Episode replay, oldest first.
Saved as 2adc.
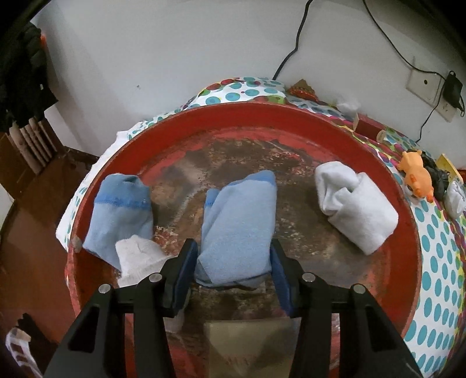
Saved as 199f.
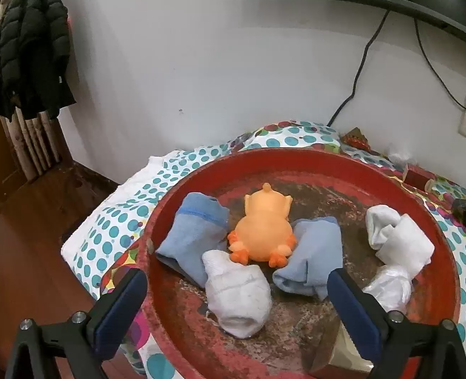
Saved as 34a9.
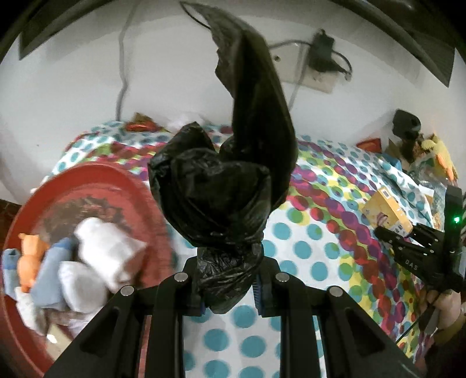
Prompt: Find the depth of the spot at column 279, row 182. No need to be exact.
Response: 3 inches.

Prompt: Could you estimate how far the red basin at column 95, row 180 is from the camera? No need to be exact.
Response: 9 inches.

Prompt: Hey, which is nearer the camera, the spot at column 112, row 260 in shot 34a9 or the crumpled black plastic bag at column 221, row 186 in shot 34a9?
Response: The crumpled black plastic bag at column 221, row 186 in shot 34a9.

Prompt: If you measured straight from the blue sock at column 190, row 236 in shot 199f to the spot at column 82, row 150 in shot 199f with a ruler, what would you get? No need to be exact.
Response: 66 inches.

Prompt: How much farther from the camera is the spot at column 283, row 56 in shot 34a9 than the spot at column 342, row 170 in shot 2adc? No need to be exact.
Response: 4 inches.

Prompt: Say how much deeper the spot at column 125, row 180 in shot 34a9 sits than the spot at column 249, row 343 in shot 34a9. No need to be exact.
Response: 3 inches.

